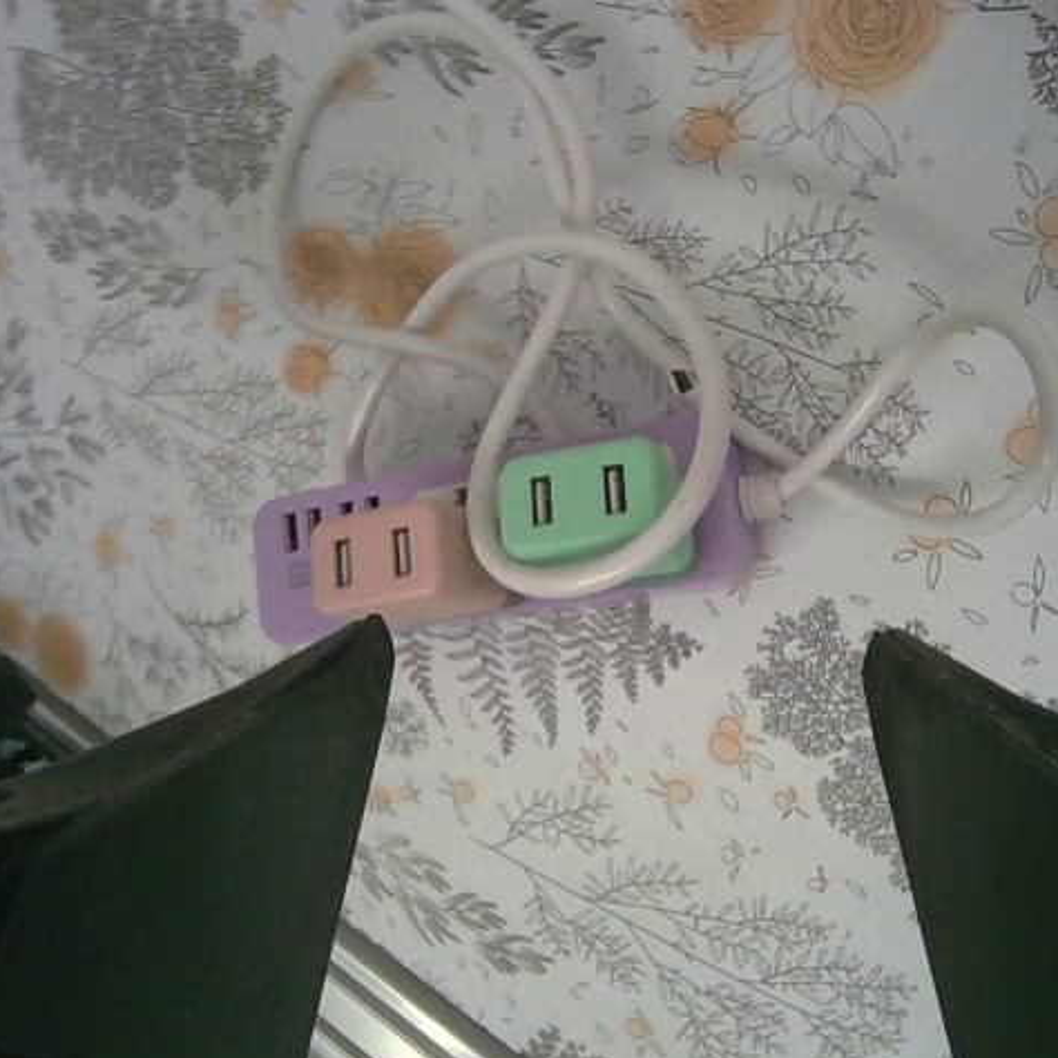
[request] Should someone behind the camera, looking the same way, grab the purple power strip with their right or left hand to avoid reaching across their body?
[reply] left
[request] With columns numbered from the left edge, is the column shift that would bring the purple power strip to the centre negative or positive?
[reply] positive
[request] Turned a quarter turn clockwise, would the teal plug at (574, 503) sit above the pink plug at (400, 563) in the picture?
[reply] no
